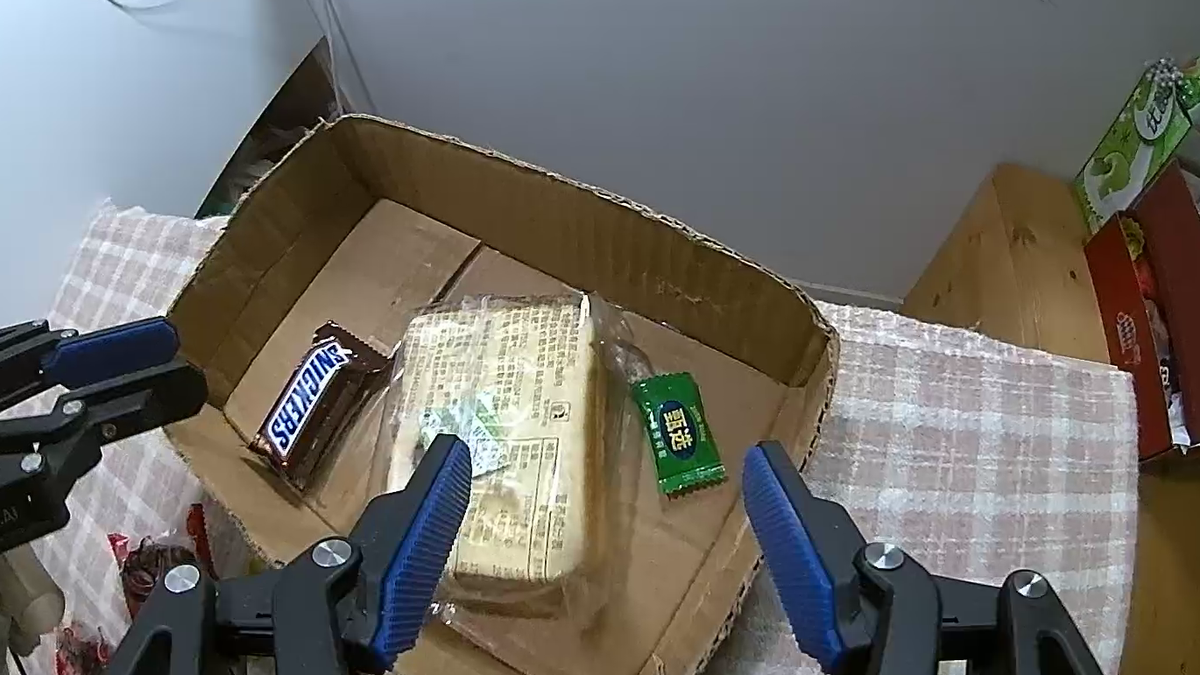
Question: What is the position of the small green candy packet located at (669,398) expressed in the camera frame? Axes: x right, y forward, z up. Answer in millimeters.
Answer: (26, 205, -34)

